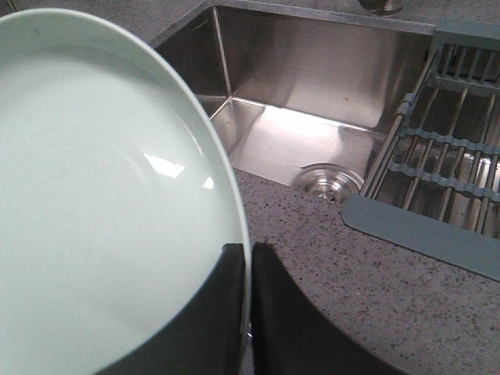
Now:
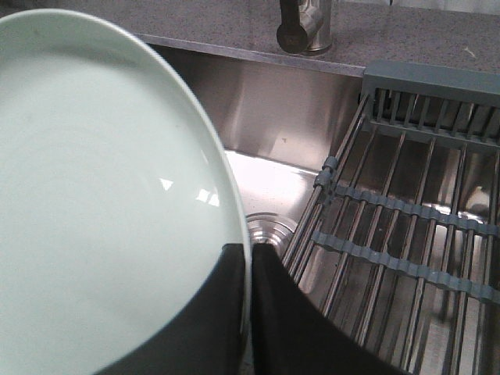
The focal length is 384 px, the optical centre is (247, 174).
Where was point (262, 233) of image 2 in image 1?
[325, 181]
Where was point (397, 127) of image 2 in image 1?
[460, 82]
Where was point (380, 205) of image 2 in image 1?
[446, 143]
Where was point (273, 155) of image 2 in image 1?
[332, 115]
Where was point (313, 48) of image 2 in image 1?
[386, 8]
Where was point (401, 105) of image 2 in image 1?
[466, 61]
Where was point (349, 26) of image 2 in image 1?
out of view
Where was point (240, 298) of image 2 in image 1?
on the gripper
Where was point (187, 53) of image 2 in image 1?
[265, 15]
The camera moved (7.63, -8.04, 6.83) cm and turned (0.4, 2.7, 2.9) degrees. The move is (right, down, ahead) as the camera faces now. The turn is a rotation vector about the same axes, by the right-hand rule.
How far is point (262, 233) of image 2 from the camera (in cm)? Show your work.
Match in image 1: (325, 181)
Lens distortion: small
Without the rotation = (325, 181) rotated by (-0.4, -2.7, -2.9) degrees = (307, 180)
Disparity in y = 180 − 233 = -53 px
Pixels from centre = 180 − 174 = 6 px
Depth = (focal length × move down − pixels from centre × move ahead) ÷ disparity = (384 × (-8.04) − 6 × 6.83) ÷ (-53) = (-3087.36 − 40.98) ÷ (-53) = -3128.34 ÷ (-53) = 59.0 cm
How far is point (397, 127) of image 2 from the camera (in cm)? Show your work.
Match in image 1: (460, 82)
Lens distortion: small
Without the rotation = (460, 82) rotated by (-0.4, -2.7, -2.9) degrees = (432, 77)
Disparity in y = 77 − 127 = -50 px
Pixels from centre = 77 − 174 = -97 px
Depth = (focal length × move down − pixels from centre × move ahead) ÷ disparity = (384 × (-8.04) − (-97) × 6.83) ÷ (-50) = (-3087.36 − (-662.51)) ÷ (-50) = -2424.85 ÷ (-50) = 48.5 cm
